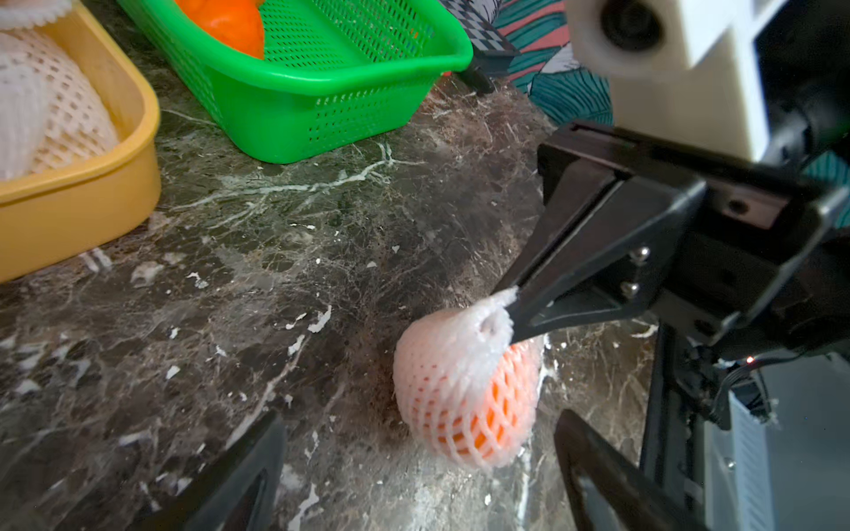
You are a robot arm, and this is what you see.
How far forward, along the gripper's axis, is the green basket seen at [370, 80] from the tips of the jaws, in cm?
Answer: Still 16.3 cm.
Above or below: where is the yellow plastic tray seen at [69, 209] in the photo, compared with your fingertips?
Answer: In the photo, the yellow plastic tray seen at [69, 209] is above the fingertips.
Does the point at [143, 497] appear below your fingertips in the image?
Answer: Yes.
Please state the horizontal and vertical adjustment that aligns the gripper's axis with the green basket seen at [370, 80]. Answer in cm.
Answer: Shift 3.1 cm left and 9.7 cm up.
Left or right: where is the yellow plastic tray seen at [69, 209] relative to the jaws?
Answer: Should be left.
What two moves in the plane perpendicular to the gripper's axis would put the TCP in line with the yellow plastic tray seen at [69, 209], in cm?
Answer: It's 15.5 cm left and 4.6 cm up.
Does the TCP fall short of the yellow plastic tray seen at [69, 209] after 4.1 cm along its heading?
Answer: yes
